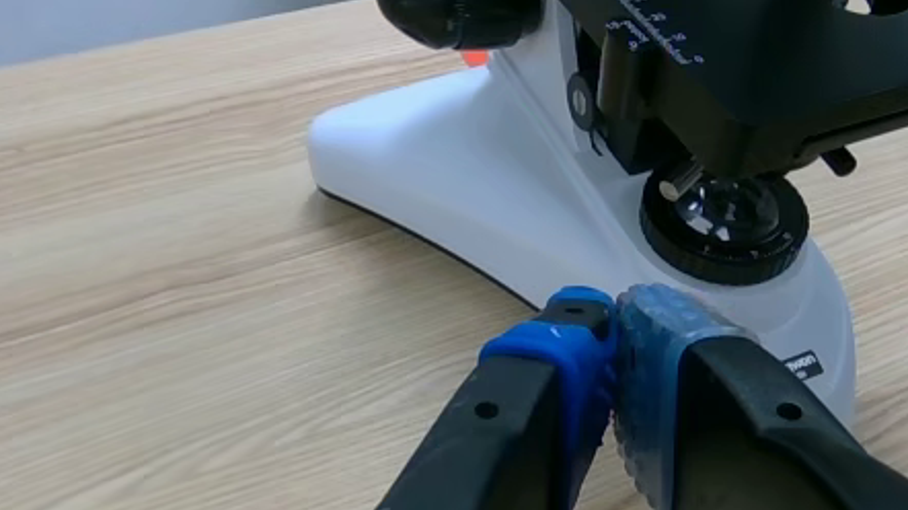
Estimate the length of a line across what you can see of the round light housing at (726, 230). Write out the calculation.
Actual span ≈ 6.2 cm
Edges: (641, 229), (805, 232)
Span in pixels = √((805 - 641)² + (232 - 229)²) = 164 px
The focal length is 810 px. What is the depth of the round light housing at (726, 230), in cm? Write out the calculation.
Depth = focal length · actual span / span in pixels = 810 · 6.2 / 164 = 30.6 cm
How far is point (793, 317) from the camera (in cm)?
30.8
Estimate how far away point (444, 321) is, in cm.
37.7
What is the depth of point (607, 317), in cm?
11.8
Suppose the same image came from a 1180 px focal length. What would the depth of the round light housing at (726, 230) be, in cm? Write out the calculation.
Depth = focal length · actual span / span in pixels = 1180 · 6.2 / 164 = 44.6 cm
